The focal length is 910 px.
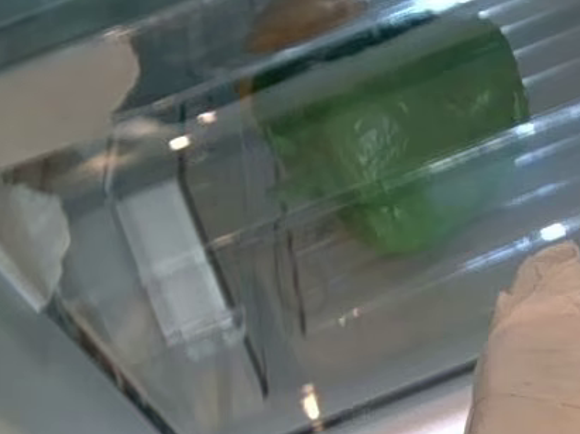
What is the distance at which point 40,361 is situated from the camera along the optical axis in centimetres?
27.0

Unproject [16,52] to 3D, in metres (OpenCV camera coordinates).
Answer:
(-0.056, -0.035, 0.222)

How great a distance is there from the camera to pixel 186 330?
28.6cm

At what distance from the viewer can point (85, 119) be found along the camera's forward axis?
229 mm

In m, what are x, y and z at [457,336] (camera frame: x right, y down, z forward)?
(0.056, 0.040, 0.304)

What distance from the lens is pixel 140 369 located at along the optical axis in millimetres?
285

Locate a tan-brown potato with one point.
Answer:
(299, 10)

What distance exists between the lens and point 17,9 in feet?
0.734

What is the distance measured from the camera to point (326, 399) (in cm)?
30.1

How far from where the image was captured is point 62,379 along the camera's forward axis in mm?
275

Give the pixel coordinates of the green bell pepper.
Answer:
[384, 130]

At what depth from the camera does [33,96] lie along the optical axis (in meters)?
0.223
